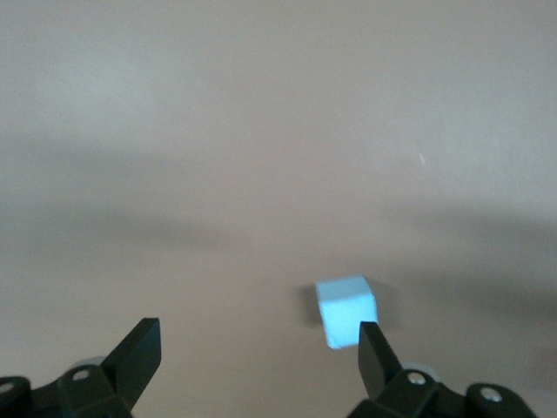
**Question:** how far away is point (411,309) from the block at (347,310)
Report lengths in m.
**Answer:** 0.101 metres

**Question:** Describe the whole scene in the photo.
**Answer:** A light blue block sits on a plain, greyish-beige surface with soft shadows across it. Two black gripper fingers reach in from the bottom corners, and the right one partly overlaps the block in view. The rest of the surface looks mostly empty.

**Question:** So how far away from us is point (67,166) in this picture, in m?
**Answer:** 0.410 metres

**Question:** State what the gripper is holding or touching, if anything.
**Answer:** The gripper isn't holding anything between its open fingers, though the right fingertip overlaps the light blue block in view and it's unclear whether they touch.

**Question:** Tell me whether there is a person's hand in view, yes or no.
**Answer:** No, there is no person's hand in view.

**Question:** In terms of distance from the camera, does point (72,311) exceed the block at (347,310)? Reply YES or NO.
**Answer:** YES

